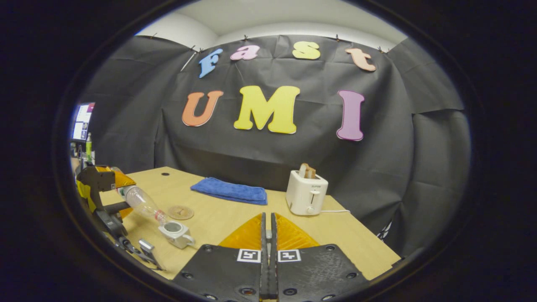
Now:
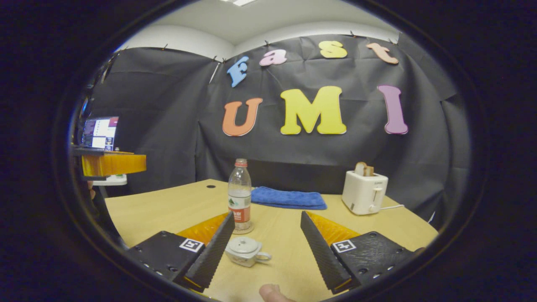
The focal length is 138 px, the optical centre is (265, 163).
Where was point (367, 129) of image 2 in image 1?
[318, 132]
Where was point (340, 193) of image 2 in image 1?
[285, 190]
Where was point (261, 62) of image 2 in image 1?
[232, 56]
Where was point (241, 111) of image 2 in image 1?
[201, 102]
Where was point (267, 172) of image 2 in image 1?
[216, 164]
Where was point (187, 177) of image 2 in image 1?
[146, 164]
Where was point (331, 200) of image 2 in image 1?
[274, 196]
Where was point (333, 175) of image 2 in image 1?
[279, 173]
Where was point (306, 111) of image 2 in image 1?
[260, 108]
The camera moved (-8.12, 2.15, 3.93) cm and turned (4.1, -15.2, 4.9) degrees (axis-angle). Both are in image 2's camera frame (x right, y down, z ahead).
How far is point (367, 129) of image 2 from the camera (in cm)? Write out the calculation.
Same point in image 1: (318, 132)
Lens distortion: too large to triangulate
Depth ~ 50.7 cm
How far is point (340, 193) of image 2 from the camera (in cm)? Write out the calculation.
Same point in image 1: (285, 190)
Lens distortion: too large to triangulate
Depth ~ 63.9 cm
